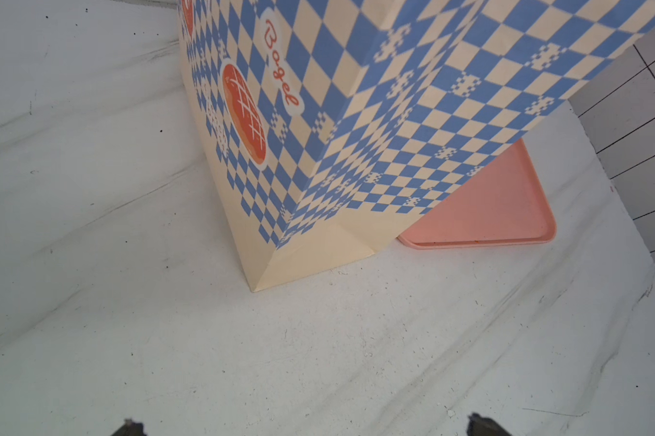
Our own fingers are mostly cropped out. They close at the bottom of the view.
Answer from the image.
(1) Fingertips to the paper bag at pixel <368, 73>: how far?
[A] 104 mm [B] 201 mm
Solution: A
